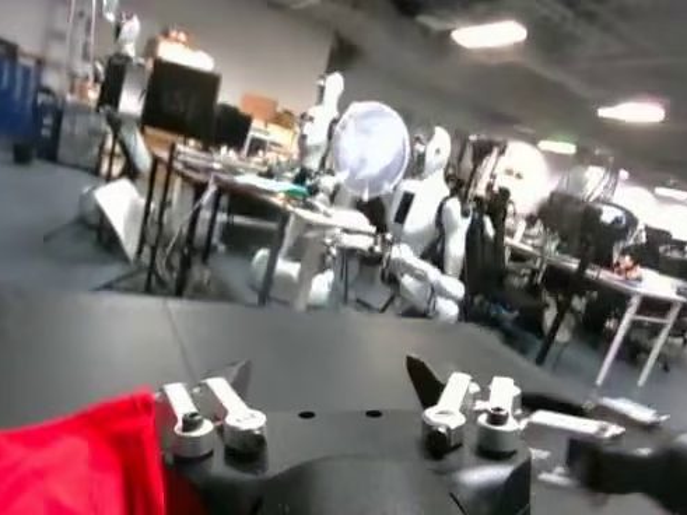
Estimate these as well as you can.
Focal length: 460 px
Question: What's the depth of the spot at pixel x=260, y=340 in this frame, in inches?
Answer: ~22.9 in

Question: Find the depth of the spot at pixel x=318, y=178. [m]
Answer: ~2.812 m

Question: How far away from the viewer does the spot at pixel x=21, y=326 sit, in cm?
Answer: ~44.6 cm

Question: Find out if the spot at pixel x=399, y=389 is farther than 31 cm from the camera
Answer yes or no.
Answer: yes

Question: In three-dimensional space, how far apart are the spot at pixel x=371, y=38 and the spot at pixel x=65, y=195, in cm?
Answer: ~489.9 cm

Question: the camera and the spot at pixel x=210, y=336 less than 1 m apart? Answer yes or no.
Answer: yes

